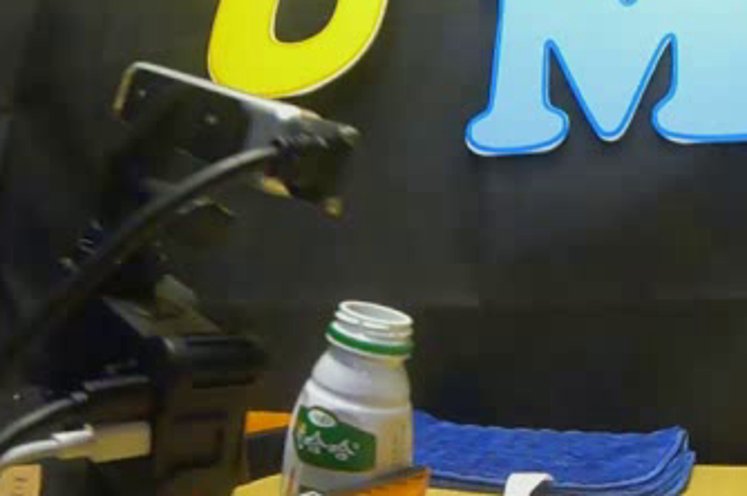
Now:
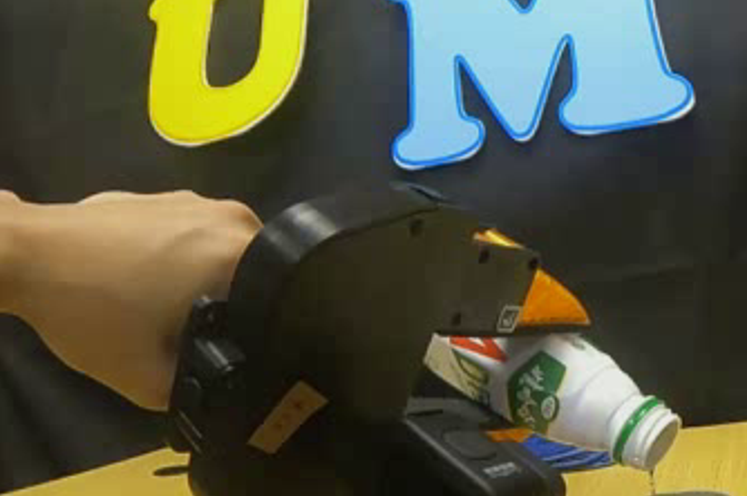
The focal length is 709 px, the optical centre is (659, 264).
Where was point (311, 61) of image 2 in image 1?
[390, 27]
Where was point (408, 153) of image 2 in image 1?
[482, 137]
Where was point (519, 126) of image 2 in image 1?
[608, 124]
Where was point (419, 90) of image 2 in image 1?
[503, 72]
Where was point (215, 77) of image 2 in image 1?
[284, 31]
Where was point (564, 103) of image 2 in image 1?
[659, 106]
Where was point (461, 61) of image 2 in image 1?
[552, 47]
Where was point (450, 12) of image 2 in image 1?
out of view
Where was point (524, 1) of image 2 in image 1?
out of view
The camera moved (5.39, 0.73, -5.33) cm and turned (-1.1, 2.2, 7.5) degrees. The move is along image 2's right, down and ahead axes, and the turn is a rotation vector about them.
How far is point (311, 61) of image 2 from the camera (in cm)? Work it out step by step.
In image 1: (390, 27)
Lens distortion: too large to triangulate
Depth by eye ≈ 76.8 cm
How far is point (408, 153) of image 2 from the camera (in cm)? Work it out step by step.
In image 1: (482, 137)
Lens distortion: too large to triangulate
Depth by eye ≈ 75.5 cm
